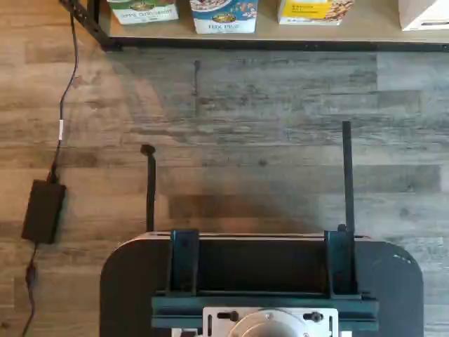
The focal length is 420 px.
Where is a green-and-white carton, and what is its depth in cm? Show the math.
Pixel: (142, 10)
Edge pixels: (112, 12), (177, 12)
Apparent span = 177 − 112 = 65 px
Actual span ≈ 13.0 cm
Distance from the camera = focal length × actual span ÷ apparent span = 420 × 13.0 ÷ 65 = 84.0 cm
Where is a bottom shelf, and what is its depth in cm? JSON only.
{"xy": [364, 30], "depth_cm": 91.8}
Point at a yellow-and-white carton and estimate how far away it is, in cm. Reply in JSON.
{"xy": [313, 10], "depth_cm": 83.9}
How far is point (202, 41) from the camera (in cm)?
93.5
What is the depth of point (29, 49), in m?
1.005
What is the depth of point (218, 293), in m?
0.587
